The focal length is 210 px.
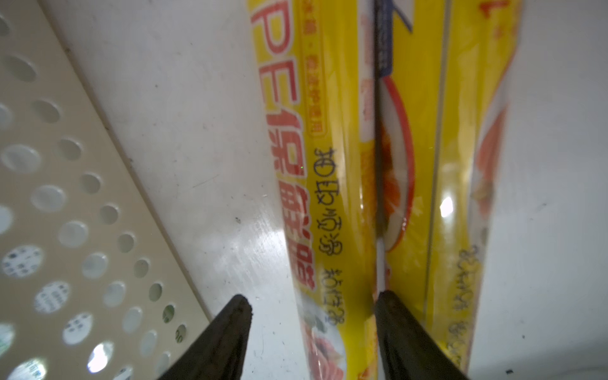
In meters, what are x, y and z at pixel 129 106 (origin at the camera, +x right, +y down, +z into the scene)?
(-0.087, -0.037, 0.104)

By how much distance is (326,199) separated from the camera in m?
0.073

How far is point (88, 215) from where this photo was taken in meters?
0.088

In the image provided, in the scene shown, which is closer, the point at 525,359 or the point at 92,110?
the point at 92,110

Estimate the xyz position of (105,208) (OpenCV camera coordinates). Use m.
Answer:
(-0.090, 0.009, 0.095)

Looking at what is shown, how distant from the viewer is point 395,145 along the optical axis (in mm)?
71

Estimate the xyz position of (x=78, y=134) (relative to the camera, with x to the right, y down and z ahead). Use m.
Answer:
(-0.097, -0.021, 0.090)

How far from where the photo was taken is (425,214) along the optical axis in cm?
7.2

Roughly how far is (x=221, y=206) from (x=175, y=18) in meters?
0.083

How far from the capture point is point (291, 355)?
0.515ft

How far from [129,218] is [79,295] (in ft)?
0.114

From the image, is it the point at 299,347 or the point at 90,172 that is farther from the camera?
the point at 299,347

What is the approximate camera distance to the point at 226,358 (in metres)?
0.073

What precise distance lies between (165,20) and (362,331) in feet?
0.493

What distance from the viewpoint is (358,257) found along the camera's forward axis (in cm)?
8.0

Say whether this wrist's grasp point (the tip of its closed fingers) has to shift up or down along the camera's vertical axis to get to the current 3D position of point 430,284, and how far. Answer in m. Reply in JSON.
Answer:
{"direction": "up", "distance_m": 0.017}

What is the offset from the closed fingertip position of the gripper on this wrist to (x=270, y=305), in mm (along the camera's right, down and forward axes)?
(-24, 23, 47)

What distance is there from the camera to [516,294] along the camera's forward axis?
0.415 ft

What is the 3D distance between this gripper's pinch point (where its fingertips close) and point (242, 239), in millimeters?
54

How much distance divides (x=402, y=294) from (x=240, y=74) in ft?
0.369

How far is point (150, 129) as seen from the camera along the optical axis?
0.107m

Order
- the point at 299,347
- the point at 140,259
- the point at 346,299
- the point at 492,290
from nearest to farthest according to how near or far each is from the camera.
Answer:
1. the point at 346,299
2. the point at 140,259
3. the point at 492,290
4. the point at 299,347

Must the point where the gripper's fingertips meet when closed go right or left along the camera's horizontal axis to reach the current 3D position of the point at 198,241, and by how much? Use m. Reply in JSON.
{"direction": "left", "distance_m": 0.066}

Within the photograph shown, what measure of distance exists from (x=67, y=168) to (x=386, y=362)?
142mm

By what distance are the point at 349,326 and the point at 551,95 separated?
0.418 feet

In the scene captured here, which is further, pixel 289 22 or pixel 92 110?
pixel 92 110

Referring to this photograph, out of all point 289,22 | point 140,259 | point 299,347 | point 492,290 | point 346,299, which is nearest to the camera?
point 289,22
